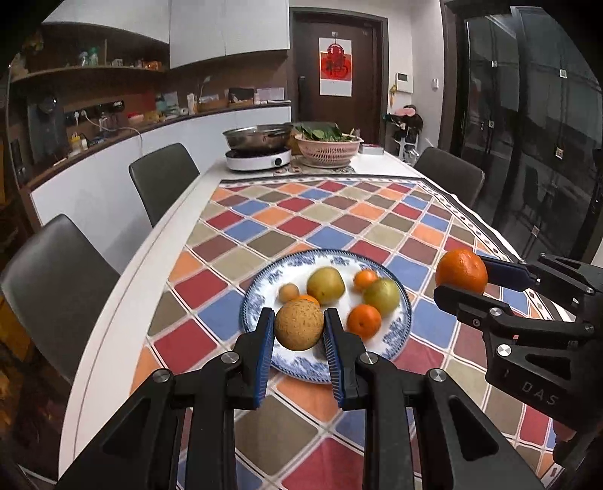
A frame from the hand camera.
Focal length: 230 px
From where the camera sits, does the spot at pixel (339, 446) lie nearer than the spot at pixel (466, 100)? yes
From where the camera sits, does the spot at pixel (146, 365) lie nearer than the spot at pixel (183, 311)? yes
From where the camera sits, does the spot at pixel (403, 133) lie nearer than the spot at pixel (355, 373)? no
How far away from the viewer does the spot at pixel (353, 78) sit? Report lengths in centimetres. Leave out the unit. 182.3
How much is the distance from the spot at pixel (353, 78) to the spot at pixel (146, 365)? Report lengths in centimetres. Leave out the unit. 265.1
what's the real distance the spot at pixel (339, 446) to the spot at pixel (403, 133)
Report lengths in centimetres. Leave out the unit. 232.1
